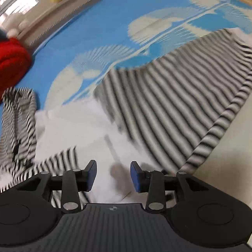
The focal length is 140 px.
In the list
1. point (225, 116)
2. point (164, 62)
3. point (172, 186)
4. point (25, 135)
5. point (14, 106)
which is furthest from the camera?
point (14, 106)

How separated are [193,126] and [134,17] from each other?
1.254 ft

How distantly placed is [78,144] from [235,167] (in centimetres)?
22.4

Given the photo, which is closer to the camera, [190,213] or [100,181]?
[190,213]

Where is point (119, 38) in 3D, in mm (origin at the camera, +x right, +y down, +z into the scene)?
(-13, -220, 318)

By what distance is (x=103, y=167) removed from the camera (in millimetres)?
188

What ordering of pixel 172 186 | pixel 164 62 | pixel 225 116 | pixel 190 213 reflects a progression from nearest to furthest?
1. pixel 190 213
2. pixel 172 186
3. pixel 225 116
4. pixel 164 62

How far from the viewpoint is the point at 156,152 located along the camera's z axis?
0.170 metres

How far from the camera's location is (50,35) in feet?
2.025

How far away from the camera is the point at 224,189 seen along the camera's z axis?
0.398 ft

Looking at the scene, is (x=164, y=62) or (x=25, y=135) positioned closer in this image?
(x=164, y=62)

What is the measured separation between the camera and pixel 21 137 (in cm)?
29.8

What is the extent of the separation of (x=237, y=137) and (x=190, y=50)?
0.167 m

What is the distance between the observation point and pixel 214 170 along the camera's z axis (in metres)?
0.135

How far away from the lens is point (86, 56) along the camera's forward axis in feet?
1.100

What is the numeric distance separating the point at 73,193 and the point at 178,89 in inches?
7.26

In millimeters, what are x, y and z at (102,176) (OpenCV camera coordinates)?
(-31, 67, 182)

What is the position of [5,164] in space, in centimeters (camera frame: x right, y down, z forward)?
(-32.5, 10.3, 28.1)

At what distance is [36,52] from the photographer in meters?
0.603

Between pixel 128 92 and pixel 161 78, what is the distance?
2.22 inches

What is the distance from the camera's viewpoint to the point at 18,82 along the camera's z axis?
1.750 ft

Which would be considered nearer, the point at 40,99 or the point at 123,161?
the point at 123,161
